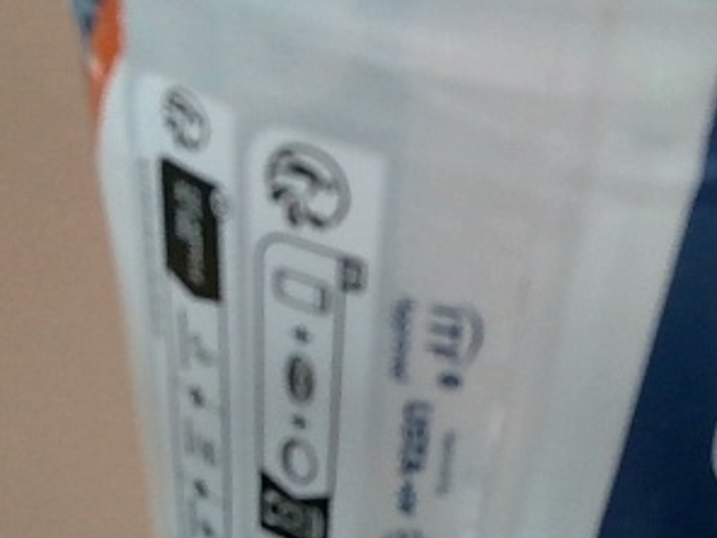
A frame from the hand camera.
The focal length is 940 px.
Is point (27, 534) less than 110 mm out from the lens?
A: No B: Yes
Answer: A
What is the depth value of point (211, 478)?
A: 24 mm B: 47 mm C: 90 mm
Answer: C
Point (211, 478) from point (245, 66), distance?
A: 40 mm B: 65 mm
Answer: A
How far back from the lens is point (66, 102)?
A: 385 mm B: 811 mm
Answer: A
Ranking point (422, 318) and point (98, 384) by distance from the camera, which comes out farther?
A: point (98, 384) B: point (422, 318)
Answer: A
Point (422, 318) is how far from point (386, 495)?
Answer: 17 mm
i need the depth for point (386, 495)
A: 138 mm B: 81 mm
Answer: B
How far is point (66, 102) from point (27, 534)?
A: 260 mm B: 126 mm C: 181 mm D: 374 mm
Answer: C
